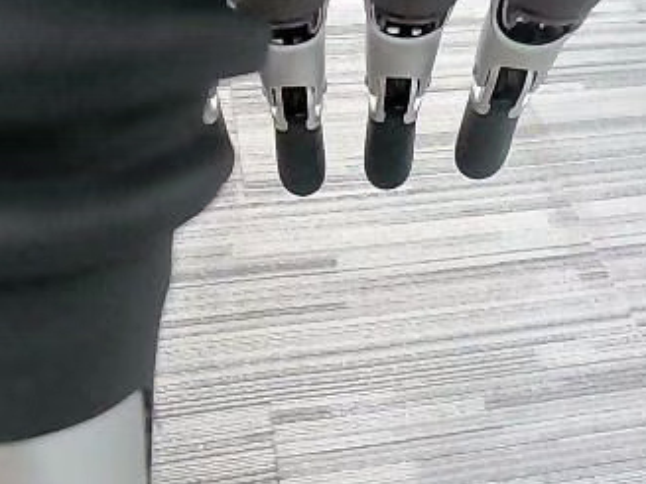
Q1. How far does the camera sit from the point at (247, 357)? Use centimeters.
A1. approximately 60.8 cm

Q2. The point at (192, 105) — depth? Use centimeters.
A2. approximately 5.8 cm

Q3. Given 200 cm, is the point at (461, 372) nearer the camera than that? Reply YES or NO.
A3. YES

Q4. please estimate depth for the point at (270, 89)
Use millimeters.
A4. approximately 163 mm

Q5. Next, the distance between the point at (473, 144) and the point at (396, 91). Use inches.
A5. approximately 1.0 in

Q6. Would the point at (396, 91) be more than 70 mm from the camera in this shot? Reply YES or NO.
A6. YES

